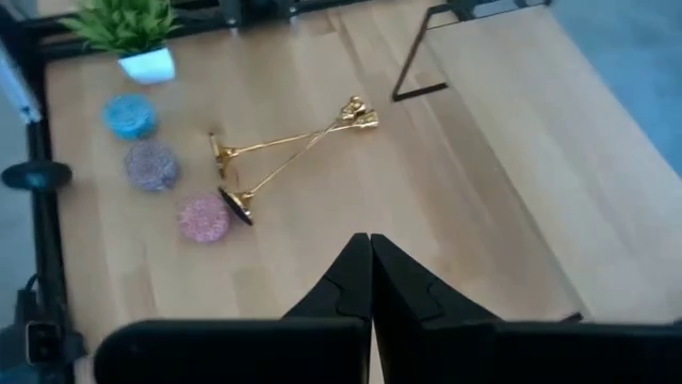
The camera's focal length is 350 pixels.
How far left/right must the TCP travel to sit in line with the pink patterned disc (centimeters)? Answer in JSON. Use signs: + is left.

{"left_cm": 18.2}

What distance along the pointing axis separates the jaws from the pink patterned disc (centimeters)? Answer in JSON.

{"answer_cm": 29.9}

